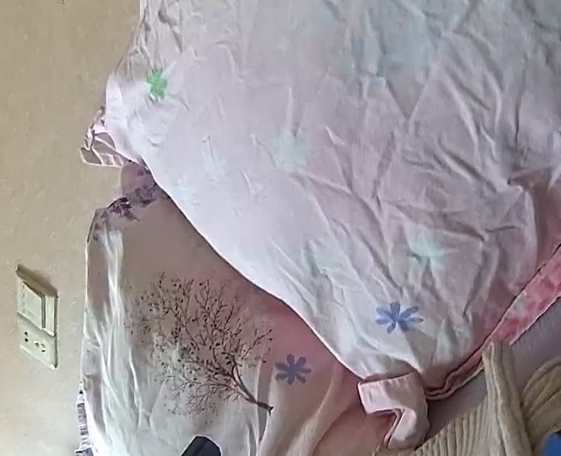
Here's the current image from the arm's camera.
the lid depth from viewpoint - Not in the image
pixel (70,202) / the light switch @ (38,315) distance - 22.7 cm
